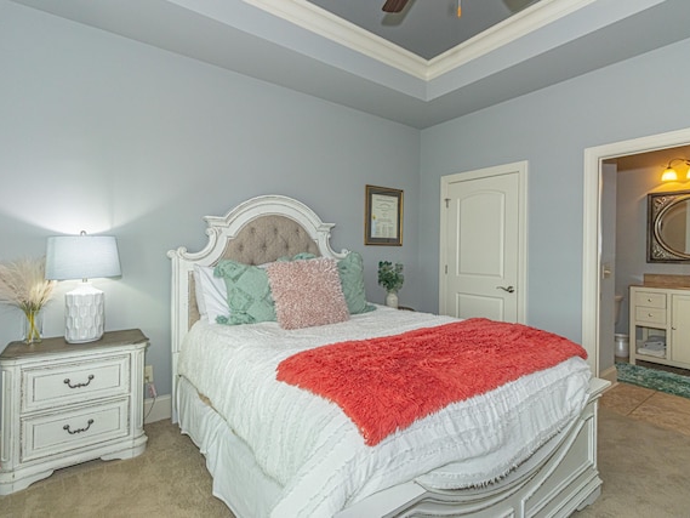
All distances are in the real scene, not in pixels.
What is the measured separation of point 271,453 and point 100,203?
6.59 feet

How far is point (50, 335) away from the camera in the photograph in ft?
7.71

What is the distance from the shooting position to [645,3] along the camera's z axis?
2122mm

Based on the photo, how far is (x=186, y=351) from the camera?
2.45 metres

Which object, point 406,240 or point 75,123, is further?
point 406,240

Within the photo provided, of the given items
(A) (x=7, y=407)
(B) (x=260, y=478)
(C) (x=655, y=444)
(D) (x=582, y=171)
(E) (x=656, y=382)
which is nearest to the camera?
(B) (x=260, y=478)

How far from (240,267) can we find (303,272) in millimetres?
410

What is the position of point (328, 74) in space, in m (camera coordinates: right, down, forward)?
(-0.13, -1.41, 2.95)

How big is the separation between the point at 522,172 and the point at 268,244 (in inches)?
88.8

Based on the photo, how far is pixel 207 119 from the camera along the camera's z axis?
2.88 meters

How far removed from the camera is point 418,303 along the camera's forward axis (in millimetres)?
4274

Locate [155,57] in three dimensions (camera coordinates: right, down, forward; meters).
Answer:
(-1.29, -1.37, 2.67)

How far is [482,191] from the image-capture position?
367 cm

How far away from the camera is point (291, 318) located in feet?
7.50

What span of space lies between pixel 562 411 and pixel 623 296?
3867 mm

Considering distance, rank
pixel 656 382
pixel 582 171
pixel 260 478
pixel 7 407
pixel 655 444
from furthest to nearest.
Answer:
pixel 656 382
pixel 582 171
pixel 655 444
pixel 7 407
pixel 260 478

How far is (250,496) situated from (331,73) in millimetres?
2739

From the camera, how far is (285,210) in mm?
3116

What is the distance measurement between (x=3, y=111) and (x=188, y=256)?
1263 millimetres

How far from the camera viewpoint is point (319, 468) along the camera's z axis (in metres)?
1.05

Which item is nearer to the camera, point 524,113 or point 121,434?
point 121,434

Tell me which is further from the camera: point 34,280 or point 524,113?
point 524,113

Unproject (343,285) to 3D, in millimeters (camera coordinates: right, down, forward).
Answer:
(-8, 196, 2843)
